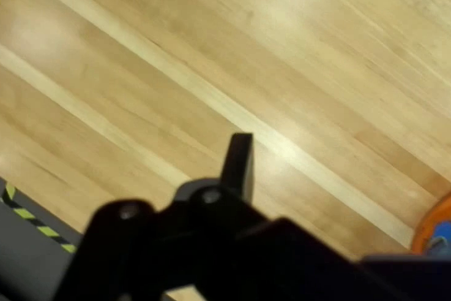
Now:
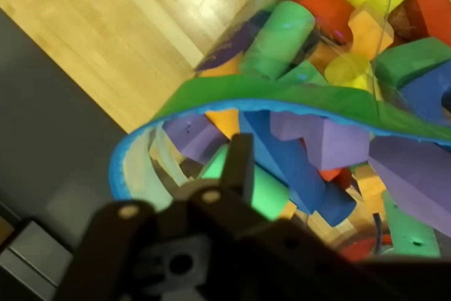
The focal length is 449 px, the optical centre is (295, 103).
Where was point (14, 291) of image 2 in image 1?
out of view
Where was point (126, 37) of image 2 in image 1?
out of view
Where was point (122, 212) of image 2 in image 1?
on the gripper
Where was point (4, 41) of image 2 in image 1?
hidden
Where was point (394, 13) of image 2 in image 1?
out of view
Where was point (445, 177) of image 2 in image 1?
out of view
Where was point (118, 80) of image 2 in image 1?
out of view
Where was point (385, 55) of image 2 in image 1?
out of view
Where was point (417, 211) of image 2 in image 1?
out of view
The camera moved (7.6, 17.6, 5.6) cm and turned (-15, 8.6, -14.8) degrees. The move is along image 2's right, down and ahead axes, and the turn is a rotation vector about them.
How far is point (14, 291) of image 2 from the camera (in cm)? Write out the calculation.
In image 1: out of view, so can't triangulate
Depth by eye ≈ 221.3 cm
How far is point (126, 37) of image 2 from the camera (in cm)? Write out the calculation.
In image 1: out of view, so can't triangulate
Depth by eye ≈ 60.6 cm
